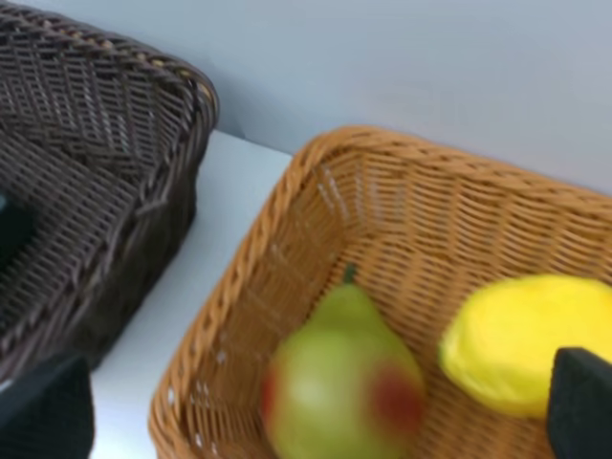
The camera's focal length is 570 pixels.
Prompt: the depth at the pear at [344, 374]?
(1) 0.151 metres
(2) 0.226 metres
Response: 2

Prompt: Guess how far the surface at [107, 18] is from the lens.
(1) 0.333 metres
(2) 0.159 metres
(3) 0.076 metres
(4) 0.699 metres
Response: 1

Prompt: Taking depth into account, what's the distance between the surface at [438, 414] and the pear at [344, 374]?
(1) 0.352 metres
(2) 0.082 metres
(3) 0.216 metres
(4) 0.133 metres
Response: 2

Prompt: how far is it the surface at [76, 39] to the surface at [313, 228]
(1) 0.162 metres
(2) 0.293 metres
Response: 1

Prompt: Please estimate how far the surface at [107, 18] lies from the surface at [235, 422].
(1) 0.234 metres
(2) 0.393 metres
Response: 1

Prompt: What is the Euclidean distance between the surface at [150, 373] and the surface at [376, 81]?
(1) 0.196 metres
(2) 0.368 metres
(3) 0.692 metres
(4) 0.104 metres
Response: 1

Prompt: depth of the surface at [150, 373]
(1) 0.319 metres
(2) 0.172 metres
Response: 1

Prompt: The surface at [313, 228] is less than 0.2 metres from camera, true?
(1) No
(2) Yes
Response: 1

